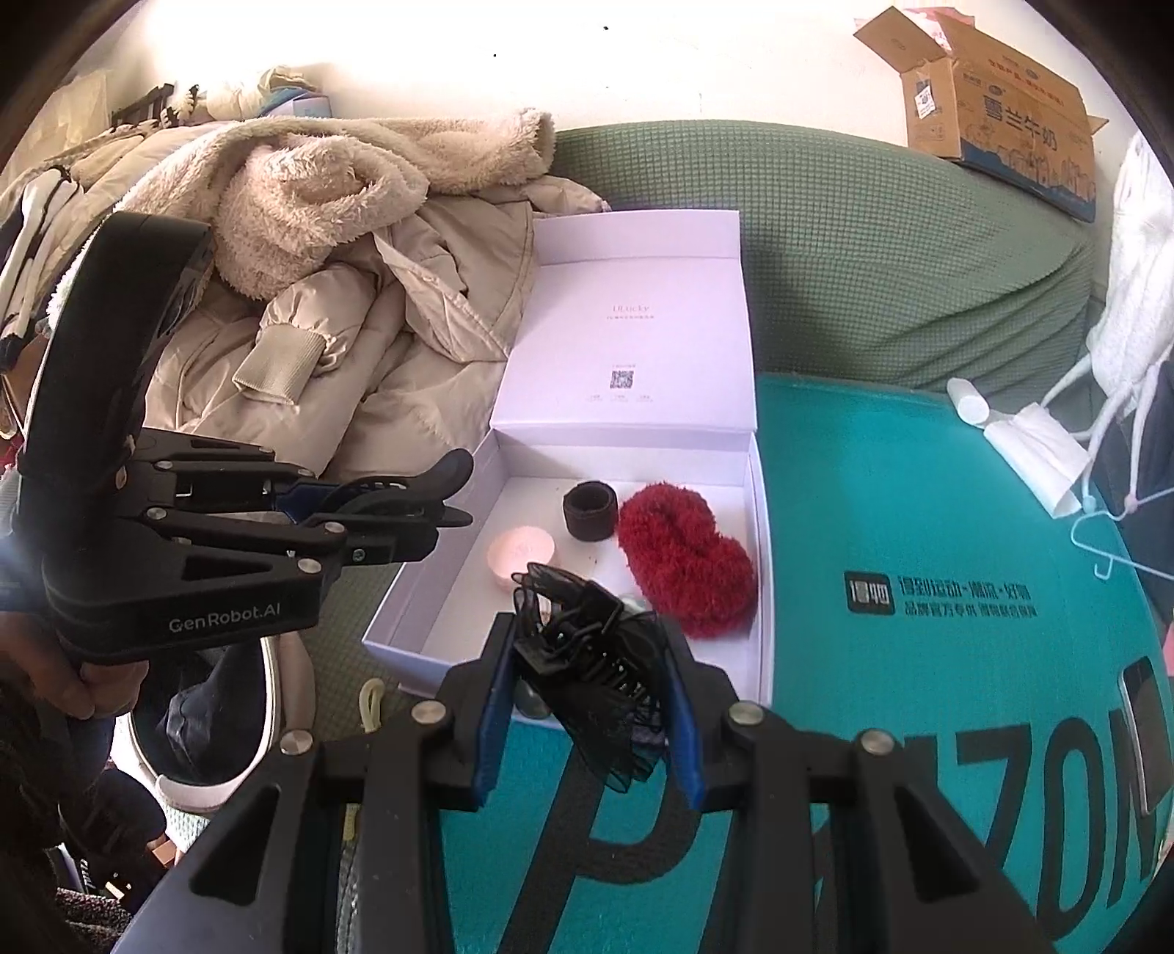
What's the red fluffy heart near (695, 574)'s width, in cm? 6.0 cm wide.
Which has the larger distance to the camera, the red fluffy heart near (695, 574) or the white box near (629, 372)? Probably the white box.
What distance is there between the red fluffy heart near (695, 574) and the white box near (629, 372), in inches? Around 7.8 in, point to point.
